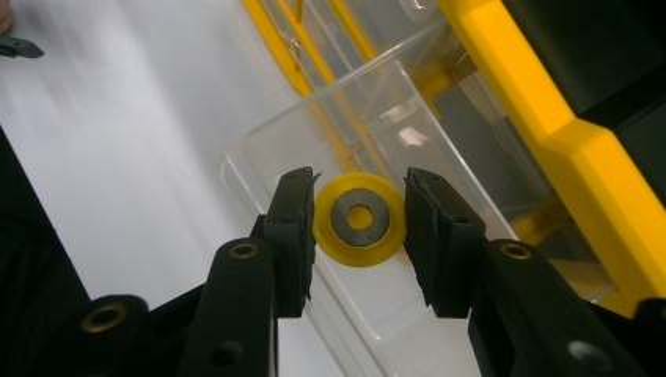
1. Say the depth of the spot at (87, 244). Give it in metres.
roughly 0.377 metres
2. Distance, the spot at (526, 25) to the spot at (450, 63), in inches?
roughly 3.6 inches
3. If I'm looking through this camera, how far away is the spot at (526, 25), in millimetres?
roughly 123 millimetres
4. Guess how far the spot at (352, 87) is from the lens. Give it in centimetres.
roughly 14.1 centimetres
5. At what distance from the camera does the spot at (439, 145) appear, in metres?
roughly 0.141 metres
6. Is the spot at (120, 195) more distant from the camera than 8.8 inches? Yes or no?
yes
